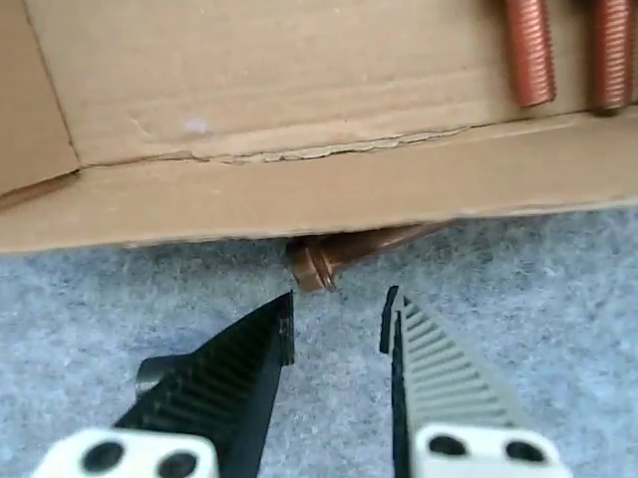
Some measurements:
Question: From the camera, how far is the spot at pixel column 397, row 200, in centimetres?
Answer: 7.6 cm.

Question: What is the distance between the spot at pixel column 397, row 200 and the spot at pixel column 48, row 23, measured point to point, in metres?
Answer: 0.105 m.

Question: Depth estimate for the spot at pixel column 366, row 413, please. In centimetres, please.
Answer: 15.6 cm.

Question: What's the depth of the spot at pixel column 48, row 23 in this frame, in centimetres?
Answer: 11.6 cm.

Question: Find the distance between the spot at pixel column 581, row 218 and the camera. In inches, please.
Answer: 5.2 in.

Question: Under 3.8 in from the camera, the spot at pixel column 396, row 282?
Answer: No.

